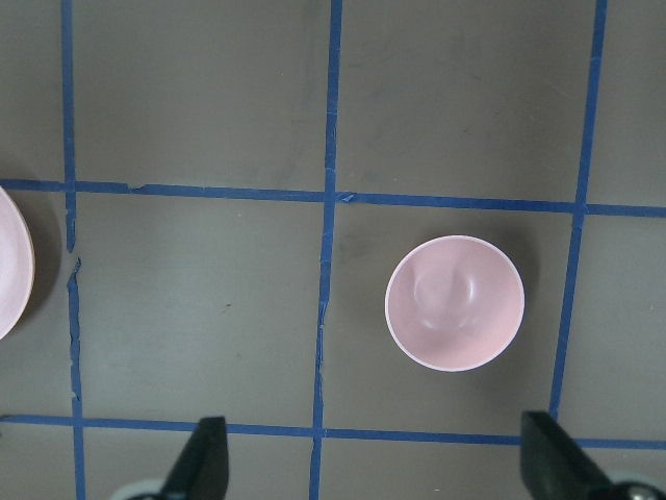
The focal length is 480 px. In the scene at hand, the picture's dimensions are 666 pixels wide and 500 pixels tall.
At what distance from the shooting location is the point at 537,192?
1.458 feet

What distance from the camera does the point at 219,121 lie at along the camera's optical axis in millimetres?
434

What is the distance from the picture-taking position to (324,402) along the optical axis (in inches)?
18.74

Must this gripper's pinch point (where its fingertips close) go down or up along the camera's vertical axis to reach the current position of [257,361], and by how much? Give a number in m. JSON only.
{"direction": "down", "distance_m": 0.049}

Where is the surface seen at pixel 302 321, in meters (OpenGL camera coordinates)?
(-0.031, -0.067, -0.463)

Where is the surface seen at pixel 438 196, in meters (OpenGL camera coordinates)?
(0.096, 0.051, -0.445)

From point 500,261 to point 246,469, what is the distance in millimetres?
321

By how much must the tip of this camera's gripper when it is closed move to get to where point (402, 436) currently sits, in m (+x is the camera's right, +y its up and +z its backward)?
(0.055, -0.127, -0.322)

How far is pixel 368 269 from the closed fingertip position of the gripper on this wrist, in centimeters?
29.9

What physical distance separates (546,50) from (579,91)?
4.6cm

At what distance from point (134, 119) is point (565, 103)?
387 millimetres

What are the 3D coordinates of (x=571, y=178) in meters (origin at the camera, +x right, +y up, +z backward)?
(0.218, 0.067, -0.442)

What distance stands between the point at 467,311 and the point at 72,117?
404mm

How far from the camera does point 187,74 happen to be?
42.8 centimetres

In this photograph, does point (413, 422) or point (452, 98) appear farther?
point (413, 422)

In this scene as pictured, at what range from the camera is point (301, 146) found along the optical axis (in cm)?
43.7

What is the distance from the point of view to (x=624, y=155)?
439 millimetres

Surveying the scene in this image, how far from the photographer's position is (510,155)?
439 millimetres

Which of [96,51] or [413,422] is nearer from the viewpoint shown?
[96,51]

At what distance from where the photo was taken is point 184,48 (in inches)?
16.72

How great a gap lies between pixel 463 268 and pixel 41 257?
39.6 cm

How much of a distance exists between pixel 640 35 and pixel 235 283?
0.426 m

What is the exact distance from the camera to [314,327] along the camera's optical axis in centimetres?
46.4

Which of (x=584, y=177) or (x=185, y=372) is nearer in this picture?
(x=584, y=177)

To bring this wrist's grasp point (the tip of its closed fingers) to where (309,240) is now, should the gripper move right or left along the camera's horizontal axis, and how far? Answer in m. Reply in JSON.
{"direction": "left", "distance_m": 0.035}
